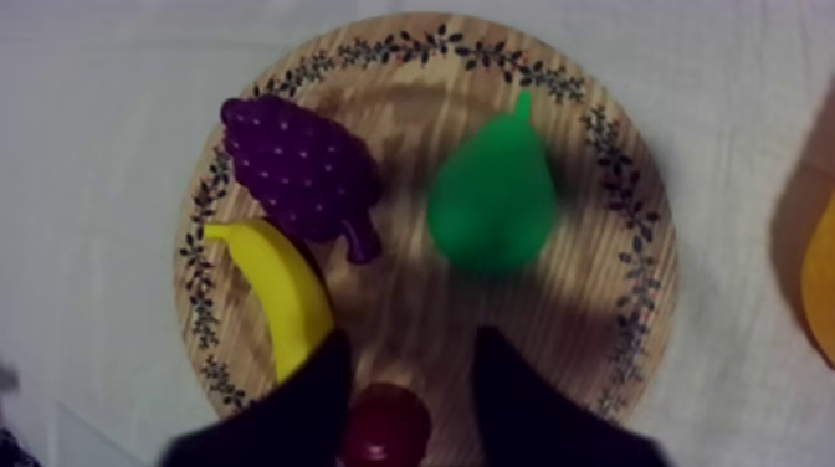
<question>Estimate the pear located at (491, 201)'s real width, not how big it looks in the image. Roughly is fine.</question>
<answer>6 centimeters.</answer>
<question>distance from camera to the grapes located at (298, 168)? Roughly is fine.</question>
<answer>24 centimeters.</answer>
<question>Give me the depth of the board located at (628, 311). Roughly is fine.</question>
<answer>24 centimeters.</answer>
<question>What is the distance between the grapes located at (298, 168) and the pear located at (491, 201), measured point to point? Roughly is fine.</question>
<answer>10 centimeters.</answer>
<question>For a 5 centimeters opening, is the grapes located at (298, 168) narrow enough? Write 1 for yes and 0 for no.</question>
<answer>0</answer>
